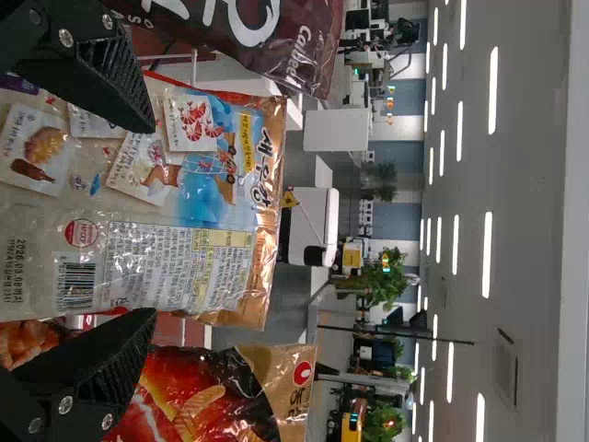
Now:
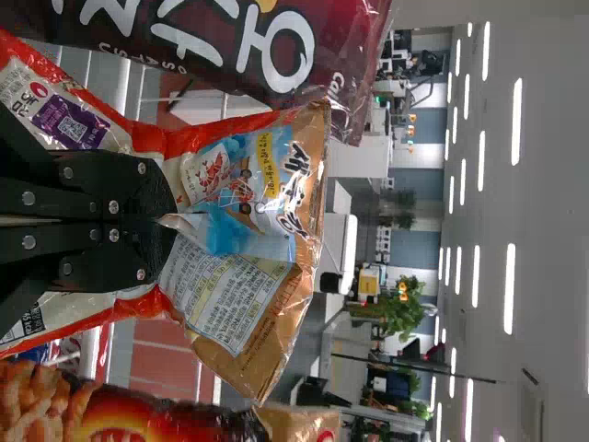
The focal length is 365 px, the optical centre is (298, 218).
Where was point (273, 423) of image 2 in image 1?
[255, 357]
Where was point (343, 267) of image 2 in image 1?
[326, 240]
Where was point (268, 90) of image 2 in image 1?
[235, 43]
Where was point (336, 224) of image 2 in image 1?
[318, 198]
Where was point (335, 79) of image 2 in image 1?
[302, 33]
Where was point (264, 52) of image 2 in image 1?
[230, 4]
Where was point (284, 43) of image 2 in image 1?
out of view
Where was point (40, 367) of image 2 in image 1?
[28, 322]
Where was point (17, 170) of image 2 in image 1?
out of view
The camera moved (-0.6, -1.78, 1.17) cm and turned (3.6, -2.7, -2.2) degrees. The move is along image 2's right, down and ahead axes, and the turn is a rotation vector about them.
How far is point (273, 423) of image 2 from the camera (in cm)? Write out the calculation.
Same point in image 1: (255, 357)
Lens distortion: small
With the camera's turn undone = (255, 357) rotated by (-3.6, 2.7, 2.2) degrees = (266, 382)
Shift in y = 382 - 423 = -41 px
Pixels from centre = 382 - 218 = 164 px
Depth = (focal length · move down - pixels from centre · move ahead) / shift = (365 · (-1.78) - 164 · 1.17) / (-41) = (-649.7 - 191.88) / (-41) = -841.58 / (-41) = 20.5 cm
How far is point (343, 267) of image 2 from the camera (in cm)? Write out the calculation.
Same point in image 1: (326, 240)
Lens distortion: small
With the camera's turn undone = (326, 240) rotated by (-3.6, 2.7, 2.2) degrees = (342, 265)
Shift in y = 265 - 267 = -2 px, too small to triangulate
Depth ≈ 312.2 cm
